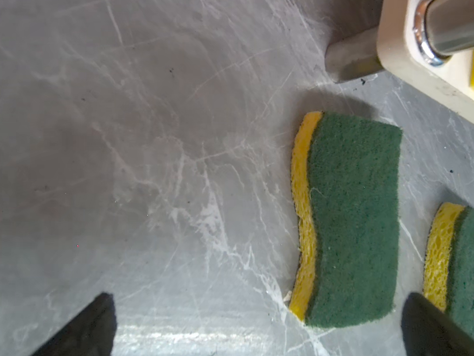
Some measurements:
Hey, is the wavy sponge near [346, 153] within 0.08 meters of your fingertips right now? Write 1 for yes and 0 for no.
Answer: 0
